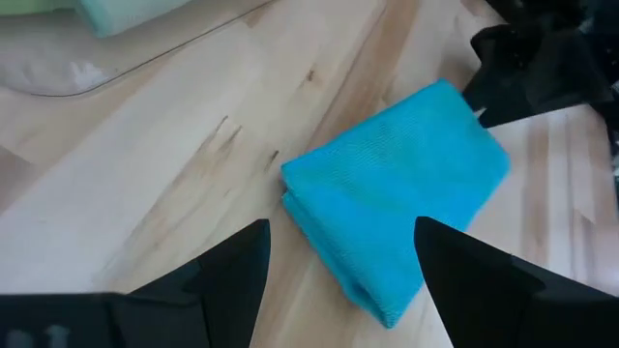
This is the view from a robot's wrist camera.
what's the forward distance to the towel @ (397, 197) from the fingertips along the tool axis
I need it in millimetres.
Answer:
Something like 86 mm.
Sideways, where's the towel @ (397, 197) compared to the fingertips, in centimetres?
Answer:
About 4 cm right.
